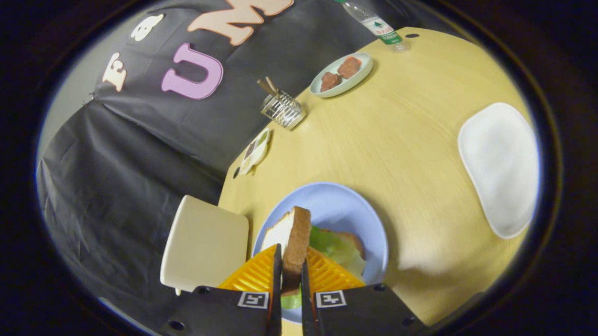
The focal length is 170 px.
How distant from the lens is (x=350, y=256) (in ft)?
0.445

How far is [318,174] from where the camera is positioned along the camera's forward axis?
29.2 cm

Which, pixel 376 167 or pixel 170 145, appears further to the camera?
pixel 170 145

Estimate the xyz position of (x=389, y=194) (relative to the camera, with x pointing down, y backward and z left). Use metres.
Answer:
(0.033, -0.175, -0.103)

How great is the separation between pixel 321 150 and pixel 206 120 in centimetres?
72.8

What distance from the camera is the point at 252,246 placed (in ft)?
1.003

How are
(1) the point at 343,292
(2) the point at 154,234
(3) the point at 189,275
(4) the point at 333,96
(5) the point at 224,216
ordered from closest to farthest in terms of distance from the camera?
(1) the point at 343,292 < (3) the point at 189,275 < (5) the point at 224,216 < (4) the point at 333,96 < (2) the point at 154,234

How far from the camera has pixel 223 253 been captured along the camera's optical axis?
250 millimetres

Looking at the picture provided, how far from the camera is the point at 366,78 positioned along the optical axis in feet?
1.101

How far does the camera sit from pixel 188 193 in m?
0.704

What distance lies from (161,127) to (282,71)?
0.737 metres

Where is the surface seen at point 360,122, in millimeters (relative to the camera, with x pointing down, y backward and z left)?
(-92, -279, -107)

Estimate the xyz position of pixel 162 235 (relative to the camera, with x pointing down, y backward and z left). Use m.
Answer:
(0.316, -0.502, 0.582)

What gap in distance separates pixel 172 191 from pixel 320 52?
3.202ft

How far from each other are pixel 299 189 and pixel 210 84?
2.459 ft

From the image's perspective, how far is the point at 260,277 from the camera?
84 millimetres

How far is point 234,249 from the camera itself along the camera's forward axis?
27.2cm

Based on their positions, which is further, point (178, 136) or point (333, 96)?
point (178, 136)

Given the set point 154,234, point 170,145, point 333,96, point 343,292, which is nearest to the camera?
point 343,292

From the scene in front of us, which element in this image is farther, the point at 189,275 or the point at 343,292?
the point at 189,275

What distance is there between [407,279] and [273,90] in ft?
1.703

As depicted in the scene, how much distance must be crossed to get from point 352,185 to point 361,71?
0.295 meters

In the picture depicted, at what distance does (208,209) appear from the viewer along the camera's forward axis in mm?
289
